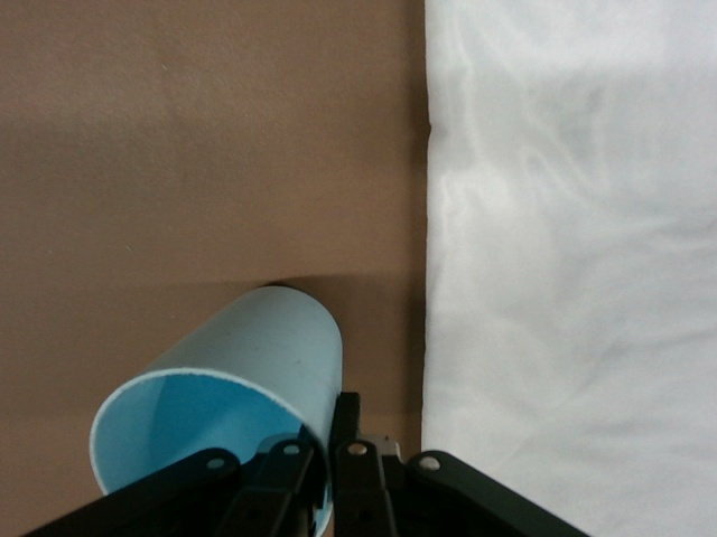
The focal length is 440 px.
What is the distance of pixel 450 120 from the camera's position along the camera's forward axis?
16.6 centimetres

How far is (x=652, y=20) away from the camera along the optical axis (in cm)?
15.5

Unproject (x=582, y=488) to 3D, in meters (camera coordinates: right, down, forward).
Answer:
(0.115, 0.112, 0.224)

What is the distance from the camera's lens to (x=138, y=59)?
0.560 feet

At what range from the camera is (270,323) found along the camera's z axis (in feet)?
0.515

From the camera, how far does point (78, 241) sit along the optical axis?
19.8 centimetres

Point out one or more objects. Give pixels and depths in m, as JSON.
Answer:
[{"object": "cloth", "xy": [571, 269], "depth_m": 0.187}, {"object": "cup", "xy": [223, 392], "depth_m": 0.199}]

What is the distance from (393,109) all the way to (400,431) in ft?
0.524

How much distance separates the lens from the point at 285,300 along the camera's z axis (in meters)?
0.185

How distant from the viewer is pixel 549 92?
0.163m

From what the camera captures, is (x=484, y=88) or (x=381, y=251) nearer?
(x=484, y=88)

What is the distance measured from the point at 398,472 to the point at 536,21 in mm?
159

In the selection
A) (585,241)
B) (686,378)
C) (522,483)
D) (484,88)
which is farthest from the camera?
(522,483)

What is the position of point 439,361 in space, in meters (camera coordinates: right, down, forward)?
(0.036, 0.041, 0.201)

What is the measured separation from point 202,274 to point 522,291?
0.478ft

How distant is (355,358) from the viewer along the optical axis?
0.705ft

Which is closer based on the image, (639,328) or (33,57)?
(33,57)

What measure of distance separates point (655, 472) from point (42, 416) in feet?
1.064
